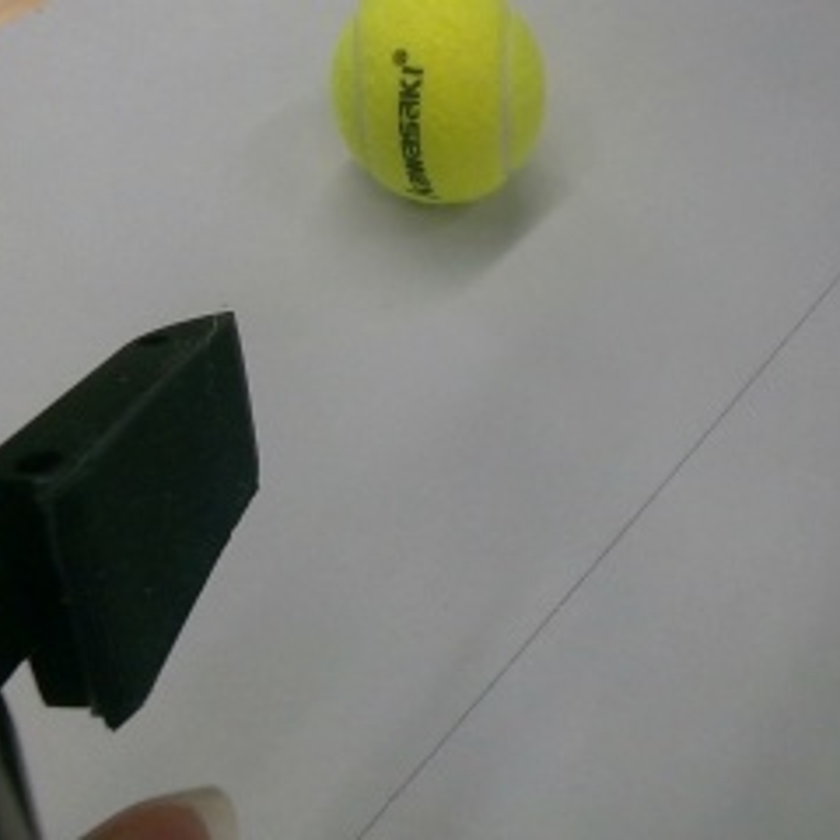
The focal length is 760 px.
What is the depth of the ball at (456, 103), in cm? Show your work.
Actual span: about 6.2 cm
Opposite edges: (334, 103), (544, 103)
Span in the image = 544 - 334 = 210 px
Distance = focal length * actual span / span in the image = 760 * 6.2 / 210 = 22.4 cm
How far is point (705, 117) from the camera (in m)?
0.289
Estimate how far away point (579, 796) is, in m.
0.174
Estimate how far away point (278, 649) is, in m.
0.183
